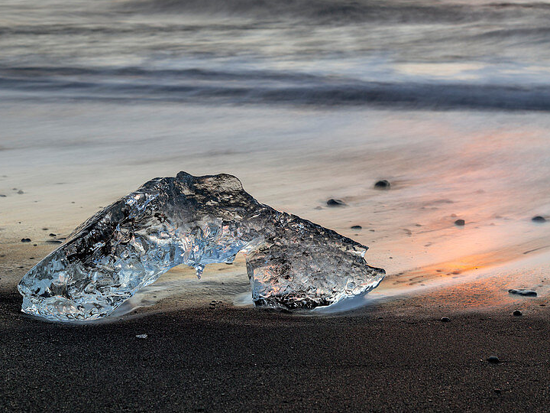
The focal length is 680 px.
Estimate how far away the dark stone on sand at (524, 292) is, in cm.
210.7
